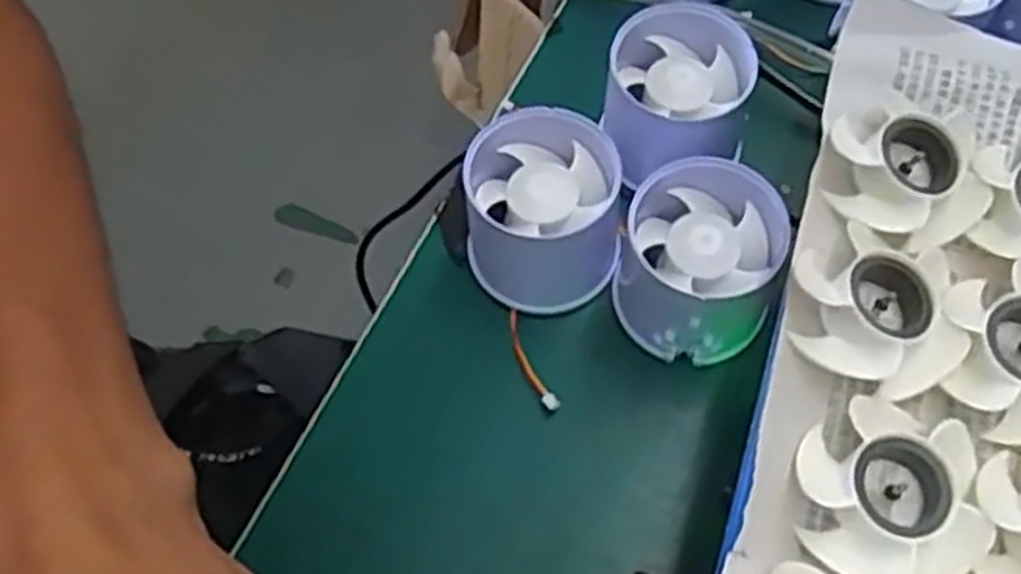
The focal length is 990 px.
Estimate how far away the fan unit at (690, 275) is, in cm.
33.6
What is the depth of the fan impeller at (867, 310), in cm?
24.8
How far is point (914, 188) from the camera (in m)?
0.26
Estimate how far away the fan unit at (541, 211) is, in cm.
34.5
